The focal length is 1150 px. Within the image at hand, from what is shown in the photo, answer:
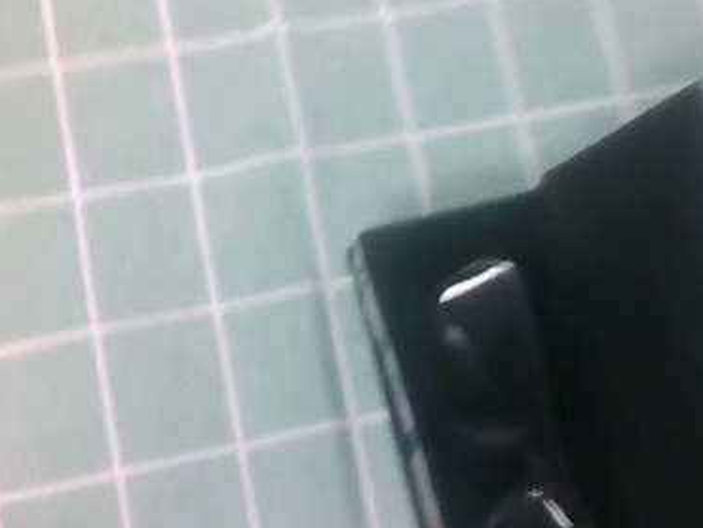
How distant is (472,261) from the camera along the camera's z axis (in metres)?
0.38

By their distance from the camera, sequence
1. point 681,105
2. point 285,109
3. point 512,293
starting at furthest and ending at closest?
point 285,109 → point 512,293 → point 681,105

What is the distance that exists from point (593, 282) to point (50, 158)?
7.50 inches

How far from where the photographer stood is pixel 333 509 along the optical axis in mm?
387

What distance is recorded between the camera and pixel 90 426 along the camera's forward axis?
388 mm

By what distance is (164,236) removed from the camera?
40.4 centimetres

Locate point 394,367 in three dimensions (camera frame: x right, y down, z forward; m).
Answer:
(0.014, 0.033, 0.369)

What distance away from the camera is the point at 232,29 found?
42.3 cm

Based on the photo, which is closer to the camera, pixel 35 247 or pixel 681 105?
pixel 681 105

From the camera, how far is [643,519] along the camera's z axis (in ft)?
1.14

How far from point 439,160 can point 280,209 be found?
0.06 meters

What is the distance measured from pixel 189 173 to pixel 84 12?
7.0 cm

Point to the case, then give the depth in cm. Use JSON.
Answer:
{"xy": [671, 363], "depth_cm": 33.3}

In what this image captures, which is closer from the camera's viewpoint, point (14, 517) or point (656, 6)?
point (14, 517)

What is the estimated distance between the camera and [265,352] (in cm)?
39.6

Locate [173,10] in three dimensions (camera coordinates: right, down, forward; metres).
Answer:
(-0.063, -0.091, 0.424)

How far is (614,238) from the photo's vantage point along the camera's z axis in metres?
0.35

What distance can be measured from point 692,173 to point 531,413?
9.4cm
